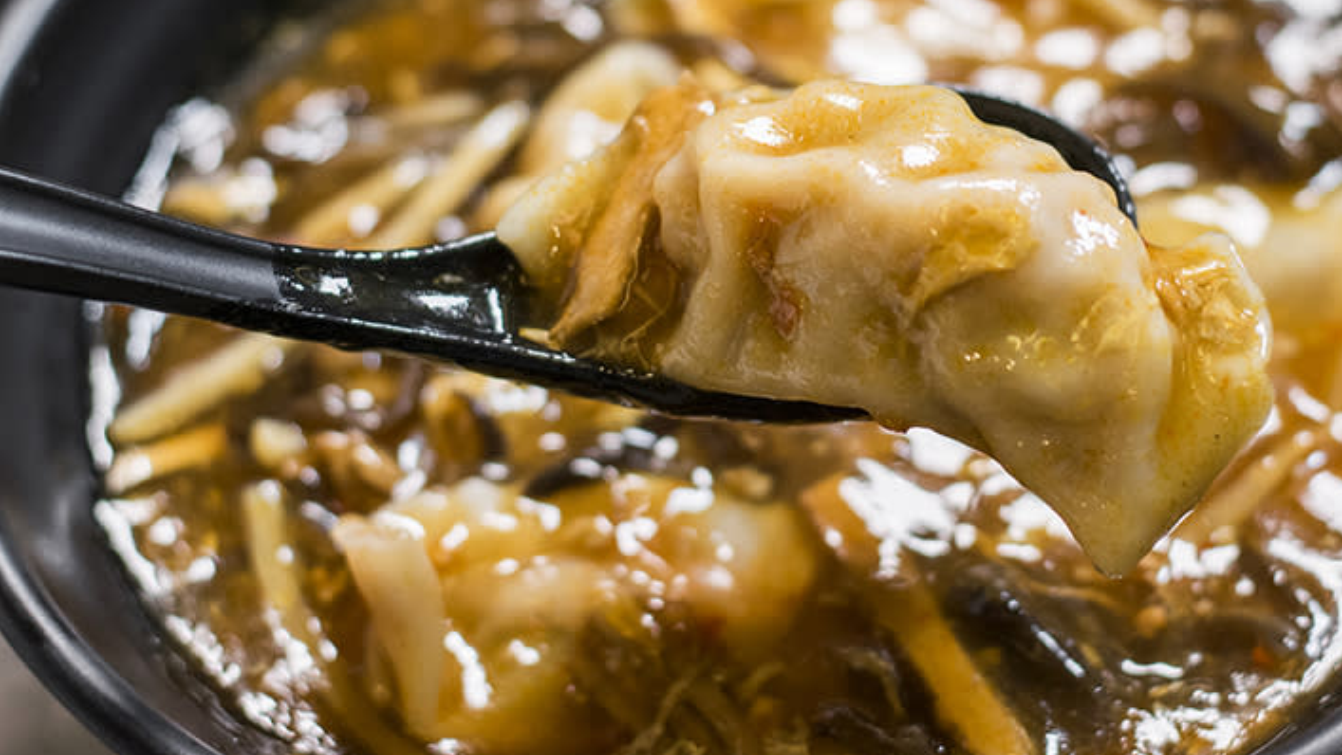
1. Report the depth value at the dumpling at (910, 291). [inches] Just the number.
9.9
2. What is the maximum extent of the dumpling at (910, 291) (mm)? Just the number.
65
